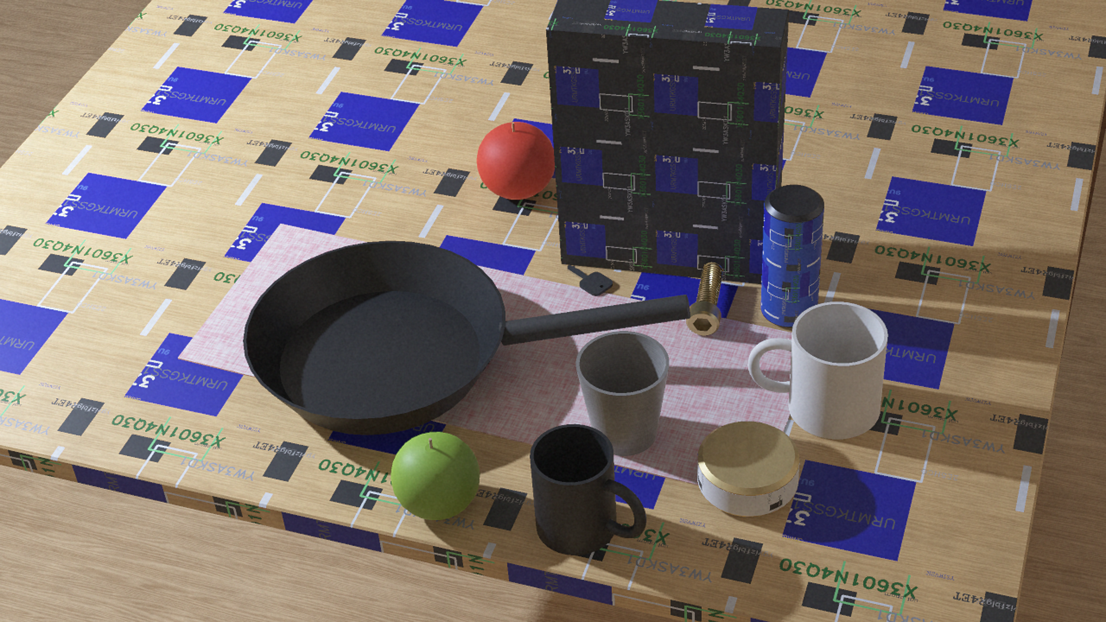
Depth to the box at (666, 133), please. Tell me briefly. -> About 1.59m from the camera.
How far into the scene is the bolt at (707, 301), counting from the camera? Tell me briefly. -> Looks like 1.62m.
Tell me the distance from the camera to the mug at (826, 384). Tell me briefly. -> 1.49m.
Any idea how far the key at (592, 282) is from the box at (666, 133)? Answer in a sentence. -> I get 0.18m.
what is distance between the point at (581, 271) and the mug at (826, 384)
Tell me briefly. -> About 0.32m, straight-line.
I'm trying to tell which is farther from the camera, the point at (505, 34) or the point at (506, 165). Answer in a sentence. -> The point at (505, 34) is the more distant one.
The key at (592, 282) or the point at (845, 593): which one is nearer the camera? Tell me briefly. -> Should be the point at (845, 593).
